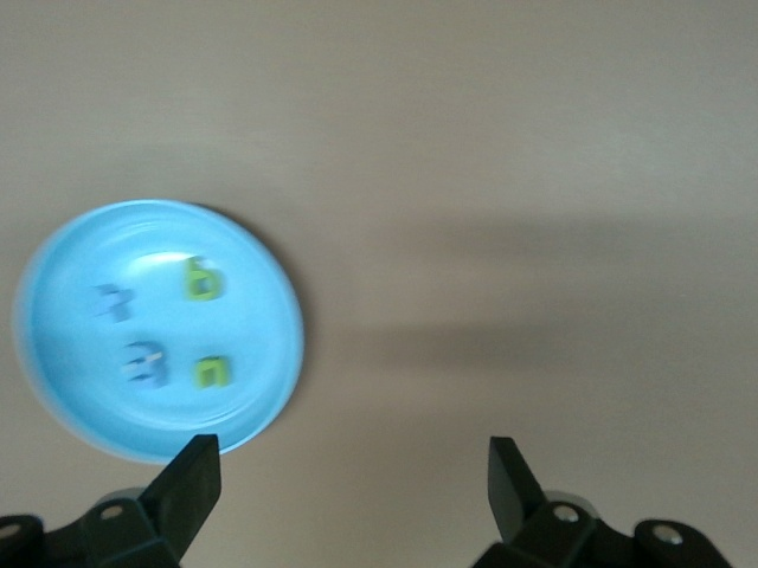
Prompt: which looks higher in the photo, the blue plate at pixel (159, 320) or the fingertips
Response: The blue plate at pixel (159, 320) is higher in the photo.

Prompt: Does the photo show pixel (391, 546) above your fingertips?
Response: No.

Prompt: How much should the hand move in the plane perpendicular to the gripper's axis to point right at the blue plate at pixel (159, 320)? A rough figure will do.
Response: The in-plane displacement between the gripper axis and the blue plate amounts to 16 cm left and 2 cm up.

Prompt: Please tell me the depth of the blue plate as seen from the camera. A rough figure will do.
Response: The depth of the blue plate is 35 cm.

